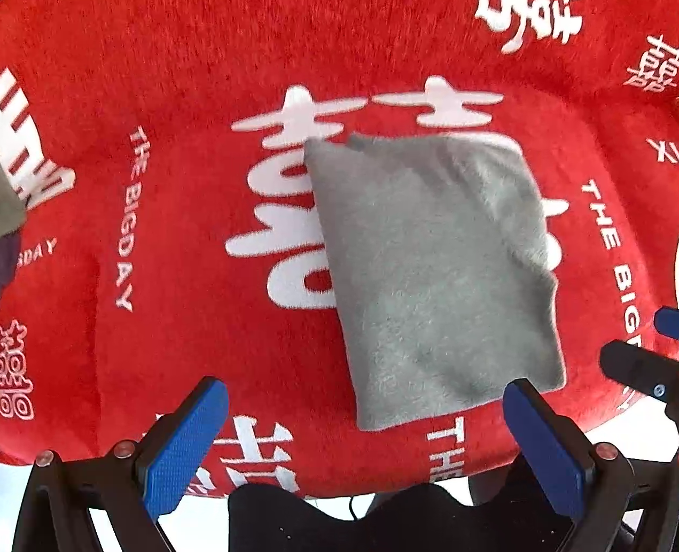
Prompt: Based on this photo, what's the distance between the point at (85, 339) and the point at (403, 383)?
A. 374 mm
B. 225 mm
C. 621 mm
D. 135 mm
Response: A. 374 mm

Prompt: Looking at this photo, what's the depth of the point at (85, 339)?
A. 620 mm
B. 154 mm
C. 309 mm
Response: C. 309 mm

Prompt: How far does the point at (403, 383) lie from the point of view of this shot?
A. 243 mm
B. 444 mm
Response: A. 243 mm

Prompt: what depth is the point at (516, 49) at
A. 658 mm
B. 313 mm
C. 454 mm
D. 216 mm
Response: B. 313 mm

